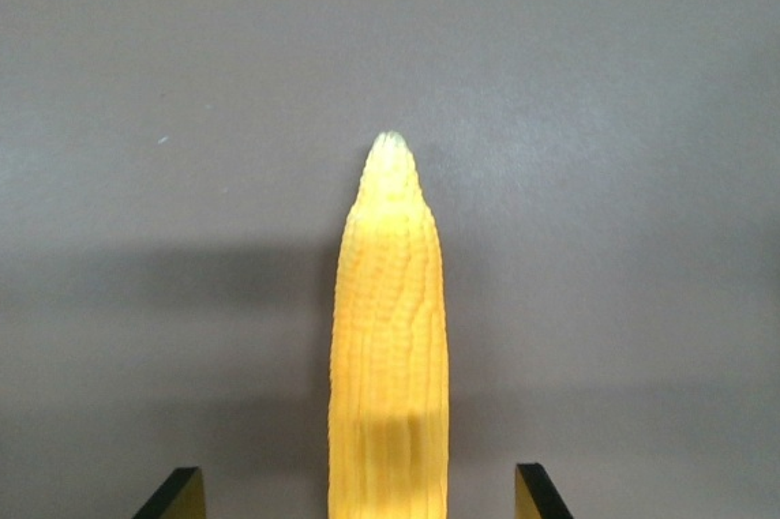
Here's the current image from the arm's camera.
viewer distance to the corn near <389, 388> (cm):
20
